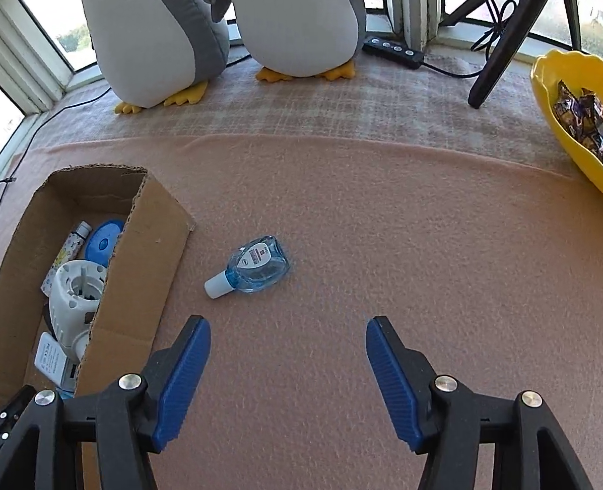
### distance camera pixel 131,370
In cm, please. Digits only.
16.5

### How far away from the viewer does pixel 433,47 sit, in cm? Digits only.
27.2

### Pixel 161,279 and pixel 333,139: distance, in cm? Digits only.
16.6

### Guess how far pixel 300,213 is from the lens. In cm, please. Digits only.
21.3

### How far is pixel 333,139 from where the picture was taken, in cm? Digits only.
23.7

### Pixel 271,175: how much farther than pixel 161,279, in cm? Digits only.
4.5

### What depth does the camera see pixel 133,101 at, in cm? Digits only.
31.8

